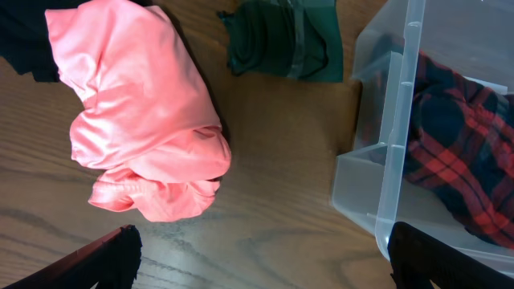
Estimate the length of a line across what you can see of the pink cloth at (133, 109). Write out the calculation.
Real size ≈ 13.2 cm
Opposite edges: (71, 124), (208, 93)
Apparent size = √((208 − 71)² + (124 − 93)²) = 140 px
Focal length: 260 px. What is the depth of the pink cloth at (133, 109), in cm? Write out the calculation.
Distance from the camera = focal length × real size / apparent size = 260 × 13.2 / 140 = 24.5 cm
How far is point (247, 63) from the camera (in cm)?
26.9
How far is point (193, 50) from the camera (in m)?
0.310
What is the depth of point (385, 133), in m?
0.210
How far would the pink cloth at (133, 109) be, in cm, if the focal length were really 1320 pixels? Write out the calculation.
Distance from the camera = focal length × real size / apparent size = 1320 × 13.2 / 140 = 124.5 cm
